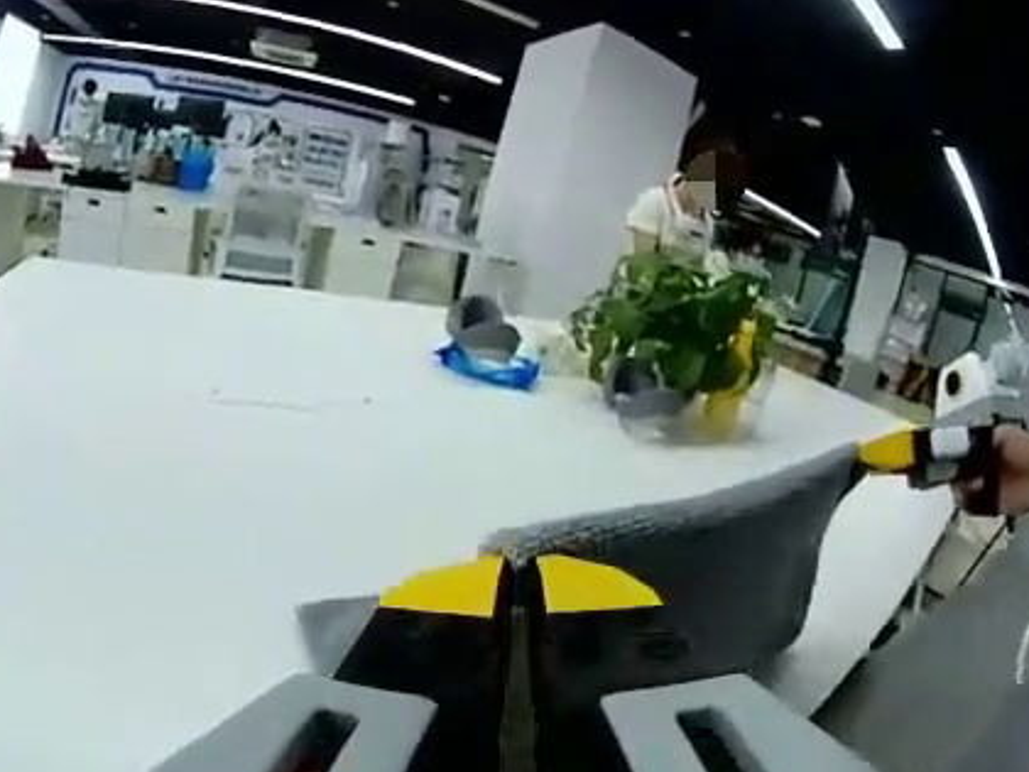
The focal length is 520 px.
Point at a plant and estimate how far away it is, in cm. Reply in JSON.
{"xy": [667, 312], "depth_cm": 84.9}
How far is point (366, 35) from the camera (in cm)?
452.4
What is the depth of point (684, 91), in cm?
380.3
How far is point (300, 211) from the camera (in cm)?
264.8
